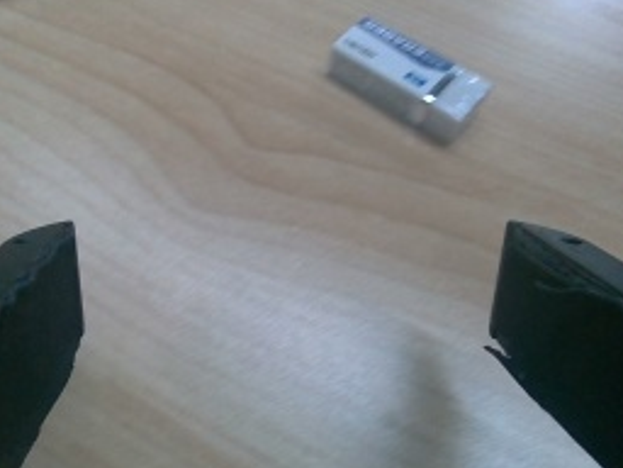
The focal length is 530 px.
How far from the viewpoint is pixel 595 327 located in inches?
3.01

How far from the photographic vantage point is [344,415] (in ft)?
0.387

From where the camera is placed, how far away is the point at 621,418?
74 millimetres

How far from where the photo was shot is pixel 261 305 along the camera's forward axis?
0.128 metres

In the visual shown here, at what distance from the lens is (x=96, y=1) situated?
172 millimetres

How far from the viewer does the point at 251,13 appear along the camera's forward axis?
17.4 cm

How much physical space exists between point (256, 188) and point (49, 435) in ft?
0.254

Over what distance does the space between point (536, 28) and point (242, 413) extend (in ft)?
0.500

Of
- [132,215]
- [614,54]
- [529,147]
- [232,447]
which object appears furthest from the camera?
[614,54]

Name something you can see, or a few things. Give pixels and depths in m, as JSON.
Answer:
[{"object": "small white eraser", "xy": [412, 84], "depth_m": 0.150}]

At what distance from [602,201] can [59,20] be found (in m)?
0.173

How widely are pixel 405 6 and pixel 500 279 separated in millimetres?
120

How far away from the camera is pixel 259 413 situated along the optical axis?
11.6 centimetres

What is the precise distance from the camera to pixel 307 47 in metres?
0.169

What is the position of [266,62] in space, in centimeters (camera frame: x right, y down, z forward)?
(-1.4, -5.4, 16.5)

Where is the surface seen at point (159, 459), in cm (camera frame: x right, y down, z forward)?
(-3.2, 4.8, 11.0)

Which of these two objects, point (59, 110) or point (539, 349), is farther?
point (59, 110)

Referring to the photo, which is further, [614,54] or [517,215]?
[614,54]
